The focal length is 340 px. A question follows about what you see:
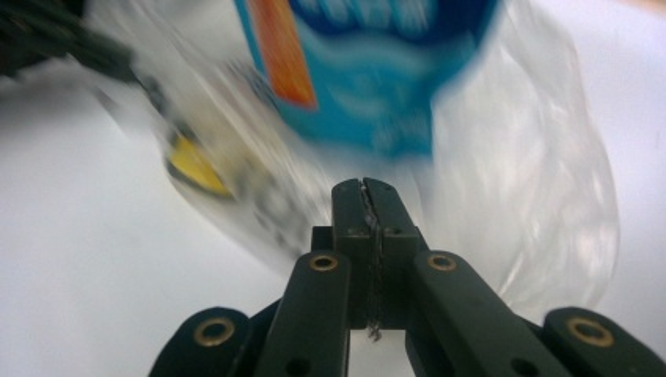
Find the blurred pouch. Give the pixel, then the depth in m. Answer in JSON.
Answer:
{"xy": [369, 71], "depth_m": 0.149}

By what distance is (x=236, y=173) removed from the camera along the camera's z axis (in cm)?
20.7

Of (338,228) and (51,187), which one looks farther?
(51,187)

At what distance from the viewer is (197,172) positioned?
0.673ft

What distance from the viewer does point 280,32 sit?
0.536 ft

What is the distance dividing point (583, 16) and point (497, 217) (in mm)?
210

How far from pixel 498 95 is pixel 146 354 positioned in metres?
0.25

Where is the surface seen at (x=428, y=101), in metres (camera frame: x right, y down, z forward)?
(0.045, -0.041, 0.161)

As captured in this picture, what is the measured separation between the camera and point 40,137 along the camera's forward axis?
0.790 feet

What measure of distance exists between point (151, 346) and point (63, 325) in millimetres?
49

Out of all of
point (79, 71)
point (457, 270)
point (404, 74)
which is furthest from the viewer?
point (79, 71)

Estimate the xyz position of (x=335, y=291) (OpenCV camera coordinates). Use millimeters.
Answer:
(1, 19, 63)

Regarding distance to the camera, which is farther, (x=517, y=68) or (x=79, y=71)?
(x=79, y=71)

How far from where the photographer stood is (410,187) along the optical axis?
19.4 cm

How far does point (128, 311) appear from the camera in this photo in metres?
0.17

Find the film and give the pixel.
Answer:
(533, 195)

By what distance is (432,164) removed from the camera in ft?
0.66

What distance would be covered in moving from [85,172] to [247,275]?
13.8 centimetres

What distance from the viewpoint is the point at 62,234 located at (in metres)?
0.20
